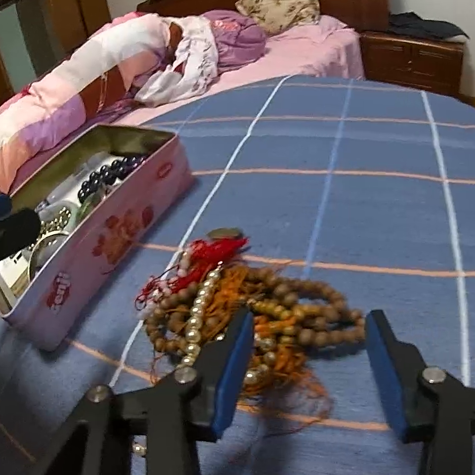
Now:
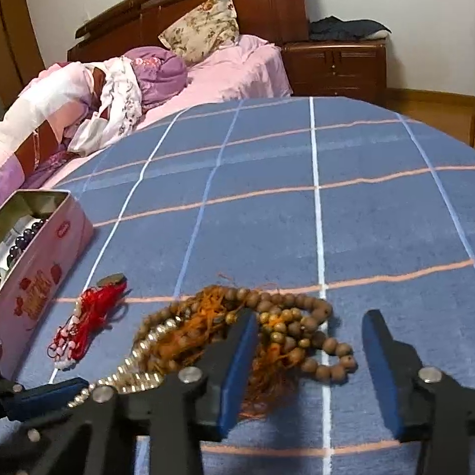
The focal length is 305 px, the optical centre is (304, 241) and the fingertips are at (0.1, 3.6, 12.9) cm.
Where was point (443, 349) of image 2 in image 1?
out of view
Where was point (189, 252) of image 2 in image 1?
[319, 218]
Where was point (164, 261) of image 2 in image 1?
[290, 223]
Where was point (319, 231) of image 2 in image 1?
[452, 222]
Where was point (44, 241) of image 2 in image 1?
[141, 179]
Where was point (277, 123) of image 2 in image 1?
[394, 109]
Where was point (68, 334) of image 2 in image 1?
[167, 287]
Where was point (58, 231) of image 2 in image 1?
[159, 171]
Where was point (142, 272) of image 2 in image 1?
[263, 230]
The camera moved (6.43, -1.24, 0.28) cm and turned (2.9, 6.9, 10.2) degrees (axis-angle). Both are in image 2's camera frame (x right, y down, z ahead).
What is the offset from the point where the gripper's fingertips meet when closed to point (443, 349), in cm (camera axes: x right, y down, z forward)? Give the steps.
Same point in image 1: out of view, so can't triangulate
Estimated depth ≈ 13.0 cm
Right of the camera ≈ 6.7 cm
Down from the camera ≈ 5.3 cm
Offset = (right, down, depth) - fingertips = (6.7, 5.3, 13.0) - (0.1, 3.6, 12.9) = (6.6, 1.7, 0.1) cm
Between the fingers? no
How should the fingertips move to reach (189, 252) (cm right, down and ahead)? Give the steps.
Same point in image 1: (319, 218)
Lens distortion: too large to triangulate
Estimated depth ≈ 20.4 cm
Right of the camera ≈ -8.1 cm
Down from the camera ≈ 0.8 cm
Offset = (right, down, depth) - fingertips = (-8.1, 0.8, 20.4) - (0.1, 3.6, 12.9) = (-8.2, -2.8, 7.5) cm
Between the fingers? no
